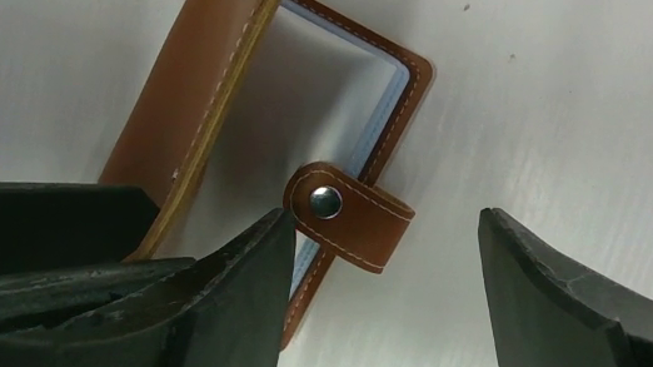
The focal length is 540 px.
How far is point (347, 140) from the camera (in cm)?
16.8
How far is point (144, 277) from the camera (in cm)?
10.1
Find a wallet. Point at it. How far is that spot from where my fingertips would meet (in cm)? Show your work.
Where the fingertips would meet: at (384, 218), depth ~ 15.0 cm
Wallet: at (280, 99), depth ~ 16.7 cm
Ahead = object depth - fingertip depth = 16.7 - 15.0 = 1.7 cm
Right of the fingertips ~ -3.2 cm
Down from the fingertips ~ -3.5 cm
Straight-line distance = sqrt(ahead**2 + right**2 + down**2) = sqrt(1.7**2 + (-3.2)**2 + (-3.5)**2) = 5.0 cm
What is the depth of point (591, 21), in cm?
16.4
